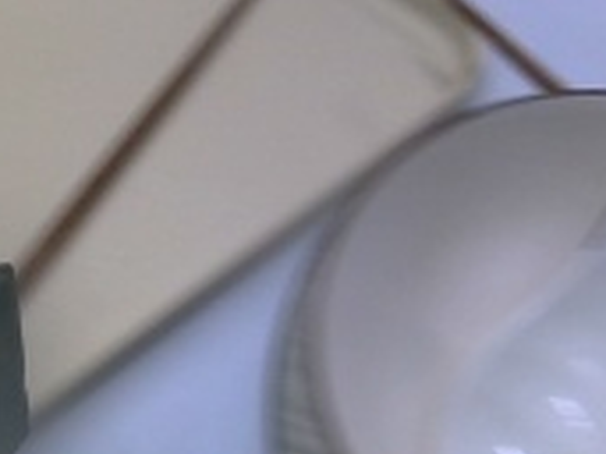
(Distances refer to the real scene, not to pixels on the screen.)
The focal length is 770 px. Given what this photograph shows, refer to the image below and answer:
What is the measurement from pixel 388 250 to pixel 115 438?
10.4 cm

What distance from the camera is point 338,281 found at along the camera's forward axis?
15.9cm

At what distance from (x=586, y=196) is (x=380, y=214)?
0.049 metres

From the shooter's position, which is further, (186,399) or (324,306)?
(186,399)

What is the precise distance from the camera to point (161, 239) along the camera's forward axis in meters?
0.253

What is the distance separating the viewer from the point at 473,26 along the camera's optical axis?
0.290 meters

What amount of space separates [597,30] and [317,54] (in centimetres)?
10.2

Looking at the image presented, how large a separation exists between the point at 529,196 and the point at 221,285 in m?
0.103

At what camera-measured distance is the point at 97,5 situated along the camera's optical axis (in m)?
0.326

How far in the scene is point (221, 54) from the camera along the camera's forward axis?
298 mm

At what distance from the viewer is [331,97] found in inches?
10.96

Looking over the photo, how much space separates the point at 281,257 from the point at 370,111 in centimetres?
6.4

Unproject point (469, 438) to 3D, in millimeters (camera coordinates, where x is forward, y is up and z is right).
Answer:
(171, -47, 37)

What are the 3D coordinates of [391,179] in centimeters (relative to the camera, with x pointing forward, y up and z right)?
(17.1, 1.0, 1.9)

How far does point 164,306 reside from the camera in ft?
0.783

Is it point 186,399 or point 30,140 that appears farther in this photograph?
point 30,140

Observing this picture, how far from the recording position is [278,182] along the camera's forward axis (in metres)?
0.260

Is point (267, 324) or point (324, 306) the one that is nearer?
point (324, 306)

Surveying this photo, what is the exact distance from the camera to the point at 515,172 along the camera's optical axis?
18.0 centimetres

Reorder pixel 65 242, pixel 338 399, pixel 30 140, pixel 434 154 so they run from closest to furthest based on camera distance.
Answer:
pixel 338 399 → pixel 434 154 → pixel 65 242 → pixel 30 140

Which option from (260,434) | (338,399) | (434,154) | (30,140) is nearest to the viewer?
(338,399)

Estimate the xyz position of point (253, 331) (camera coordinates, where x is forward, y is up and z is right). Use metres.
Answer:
(0.234, -0.032, -0.015)

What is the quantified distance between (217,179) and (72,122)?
2.63 inches
